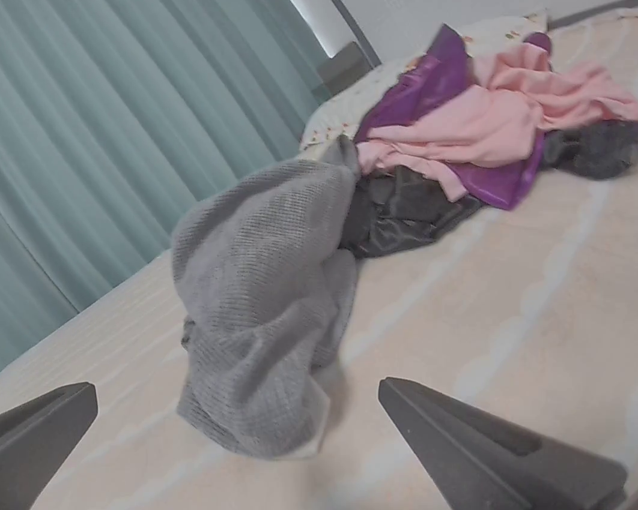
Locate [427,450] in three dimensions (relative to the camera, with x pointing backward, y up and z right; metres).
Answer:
(-0.076, -0.050, 0.031)

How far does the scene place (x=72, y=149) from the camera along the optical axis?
101.5cm

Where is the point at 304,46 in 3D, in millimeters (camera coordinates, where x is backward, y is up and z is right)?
(-1348, 1008, -23)

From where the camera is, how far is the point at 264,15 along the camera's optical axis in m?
1.227

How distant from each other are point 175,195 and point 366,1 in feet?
3.604

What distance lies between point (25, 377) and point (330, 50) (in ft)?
5.731

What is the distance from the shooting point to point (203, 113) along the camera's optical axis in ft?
3.993

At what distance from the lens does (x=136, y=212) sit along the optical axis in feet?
3.915

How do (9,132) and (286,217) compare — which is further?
(9,132)

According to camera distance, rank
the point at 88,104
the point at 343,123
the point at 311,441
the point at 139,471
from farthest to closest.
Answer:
the point at 88,104 → the point at 343,123 → the point at 139,471 → the point at 311,441

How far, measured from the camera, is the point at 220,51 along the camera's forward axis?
118.4cm

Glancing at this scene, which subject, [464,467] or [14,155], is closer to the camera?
[464,467]

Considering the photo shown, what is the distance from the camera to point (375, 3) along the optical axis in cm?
91.8

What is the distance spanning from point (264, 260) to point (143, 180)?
1.258m

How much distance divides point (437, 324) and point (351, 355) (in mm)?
57

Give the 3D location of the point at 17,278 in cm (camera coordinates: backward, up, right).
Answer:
(-102.4, -14.1, -139.9)

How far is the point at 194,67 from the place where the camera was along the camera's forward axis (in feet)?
3.775

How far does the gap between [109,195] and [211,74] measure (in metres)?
0.715

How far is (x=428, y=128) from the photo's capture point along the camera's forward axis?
263 millimetres

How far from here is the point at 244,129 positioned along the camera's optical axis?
131.0 centimetres

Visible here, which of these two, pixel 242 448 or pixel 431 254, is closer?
pixel 242 448

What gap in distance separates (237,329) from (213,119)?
1320 millimetres

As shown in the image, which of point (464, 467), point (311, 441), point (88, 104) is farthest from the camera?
point (88, 104)
